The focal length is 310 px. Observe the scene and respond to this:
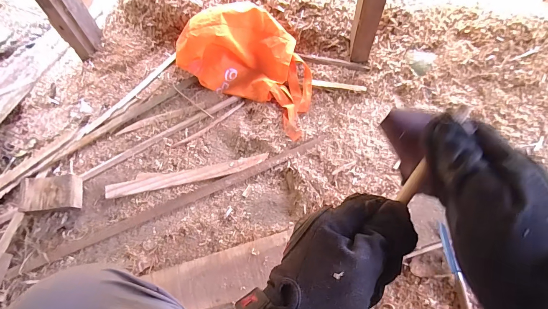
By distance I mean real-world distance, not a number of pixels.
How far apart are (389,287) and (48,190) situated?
84.5 cm

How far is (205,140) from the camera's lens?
87.8cm

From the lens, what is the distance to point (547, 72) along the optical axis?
832mm

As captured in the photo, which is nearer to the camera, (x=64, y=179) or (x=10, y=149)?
(x=64, y=179)

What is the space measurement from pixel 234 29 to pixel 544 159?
2.854 ft

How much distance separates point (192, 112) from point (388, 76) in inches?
22.96

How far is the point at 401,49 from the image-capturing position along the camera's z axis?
36.02 inches

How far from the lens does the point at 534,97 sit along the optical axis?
2.698 feet

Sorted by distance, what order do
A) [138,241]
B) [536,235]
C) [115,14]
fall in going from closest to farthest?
1. [536,235]
2. [138,241]
3. [115,14]

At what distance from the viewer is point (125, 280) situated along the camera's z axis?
0.323 metres

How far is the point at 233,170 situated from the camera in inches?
32.01

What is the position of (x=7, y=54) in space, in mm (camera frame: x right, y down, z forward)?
(-947, -352, 1138)

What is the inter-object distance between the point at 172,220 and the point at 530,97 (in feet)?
3.307

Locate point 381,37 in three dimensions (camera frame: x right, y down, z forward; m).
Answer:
(0.323, -0.348, 0.928)

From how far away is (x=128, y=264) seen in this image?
710 mm

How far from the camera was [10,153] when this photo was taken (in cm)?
86.0

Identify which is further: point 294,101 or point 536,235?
point 294,101

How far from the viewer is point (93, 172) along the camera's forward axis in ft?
2.735

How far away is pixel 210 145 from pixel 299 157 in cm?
25.6

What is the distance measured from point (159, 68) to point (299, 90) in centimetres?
43.6

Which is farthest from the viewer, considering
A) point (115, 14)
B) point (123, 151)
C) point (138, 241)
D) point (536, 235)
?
point (115, 14)

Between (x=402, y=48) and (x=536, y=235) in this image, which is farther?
(x=402, y=48)

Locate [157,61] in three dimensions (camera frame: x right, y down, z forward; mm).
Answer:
(-358, -285, 971)
